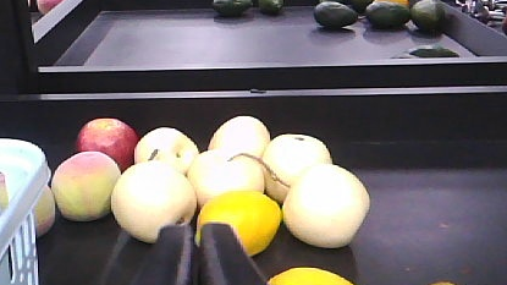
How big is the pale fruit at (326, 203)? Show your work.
Physical size ≈ 7.9 cm
Endpoints: (307, 242), (344, 169)
Apparent size = √((344 − 307)² + (242 − 169)²) = 82 px
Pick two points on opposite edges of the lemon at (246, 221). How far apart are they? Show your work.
Physical size ≈ 7.5 cm
Endpoints: (201, 208), (277, 230)
Apparent size = √((277 − 201)² + (230 − 208)²) = 79 px
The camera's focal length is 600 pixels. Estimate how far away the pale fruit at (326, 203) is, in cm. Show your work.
Depth = focal length × physical size ÷ apparent size = 600 × 7.9 ÷ 82 = 57.8 cm
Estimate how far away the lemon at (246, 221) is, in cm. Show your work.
Depth = focal length × physical size ÷ apparent size = 600 × 7.5 ÷ 79 = 57.0 cm
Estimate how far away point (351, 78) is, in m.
0.891
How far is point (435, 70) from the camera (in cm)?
87.8
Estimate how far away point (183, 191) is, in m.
0.601
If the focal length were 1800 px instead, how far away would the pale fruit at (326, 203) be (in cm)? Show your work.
Depth = focal length × physical size ÷ apparent size = 1800 × 7.9 ÷ 82 = 173.4 cm
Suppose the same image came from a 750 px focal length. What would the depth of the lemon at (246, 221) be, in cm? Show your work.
Depth = focal length × physical size ÷ apparent size = 750 × 7.5 ÷ 79 = 71.2 cm
